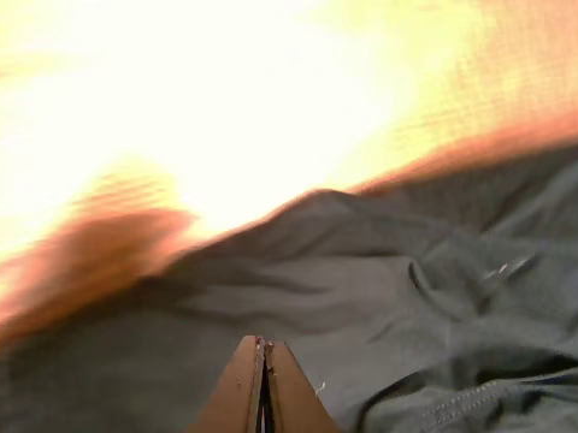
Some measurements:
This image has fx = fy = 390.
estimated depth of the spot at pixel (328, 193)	228 millimetres
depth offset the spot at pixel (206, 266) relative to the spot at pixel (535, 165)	-54 millimetres
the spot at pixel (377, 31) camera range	226 millimetres
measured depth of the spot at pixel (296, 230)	225 millimetres
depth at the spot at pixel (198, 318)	218 millimetres
